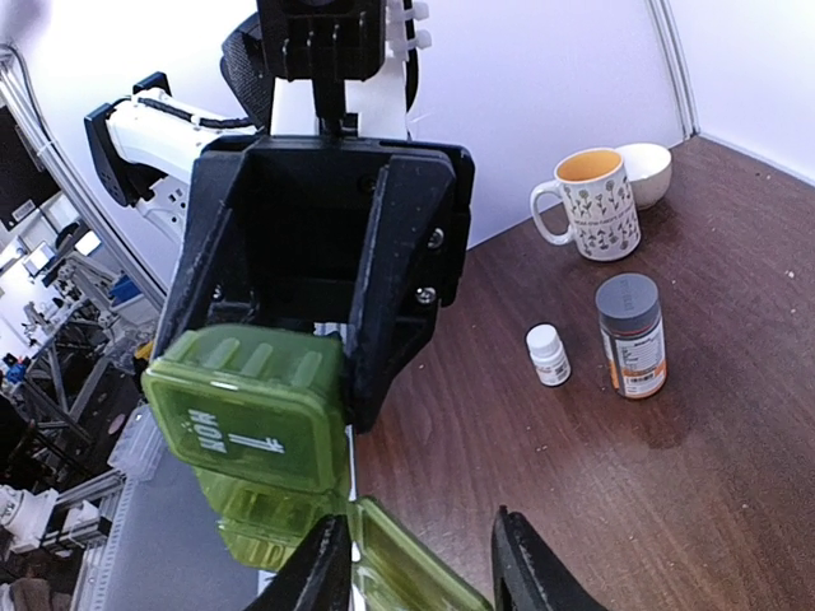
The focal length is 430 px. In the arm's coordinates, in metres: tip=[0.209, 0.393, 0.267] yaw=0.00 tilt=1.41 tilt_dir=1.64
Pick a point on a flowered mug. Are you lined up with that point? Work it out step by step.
Flowered mug: at (592, 187)
Going straight down, the gripper lands at: (420, 533)
Gap right in the image ~ 0.160 m
Gap up in the image ~ 0.388 m
Image right, in the arm's axes = (cos(yaw), sin(yaw)) = (cos(0.00), sin(0.00)) = (1.000, 0.000)
Image up, in the arm's axes = (-sin(yaw), cos(yaw)) = (0.000, 1.000)
Move = gap right * image right + gap up * image up = 0.160 * (1.000, 0.000) + 0.388 * (0.000, 1.000) = (0.160, 0.388) m
Goal = tip + move = (0.209, 0.393) + (0.160, 0.388) = (0.369, 0.781) m
Distance to move = sqrt(0.160**2 + 0.388**2) = 0.420 m
Lined up (within 0.02 m)? 0.420 >= 0.02, so no
